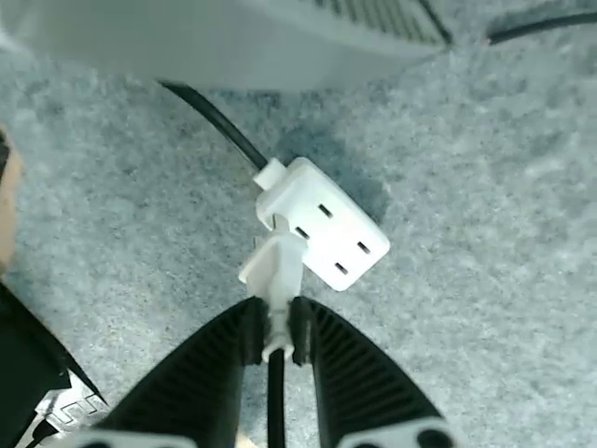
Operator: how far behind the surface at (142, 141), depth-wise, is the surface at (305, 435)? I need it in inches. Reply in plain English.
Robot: The extra depth of the surface at (305, 435) over the surface at (142, 141) is 2.8 inches.
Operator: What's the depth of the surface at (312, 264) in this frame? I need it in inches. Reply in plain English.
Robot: The range from the camera to the surface at (312, 264) is 6.4 inches.
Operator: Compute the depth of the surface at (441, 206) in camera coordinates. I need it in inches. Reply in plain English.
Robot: The camera is separated from the surface at (441, 206) by 6.8 inches.
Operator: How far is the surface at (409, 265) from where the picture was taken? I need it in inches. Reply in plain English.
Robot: The surface at (409, 265) appears at a camera distance of 7.3 inches.
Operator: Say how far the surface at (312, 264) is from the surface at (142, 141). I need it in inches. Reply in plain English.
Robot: The distance separating the surface at (312, 264) and the surface at (142, 141) is roughly 3.2 inches.
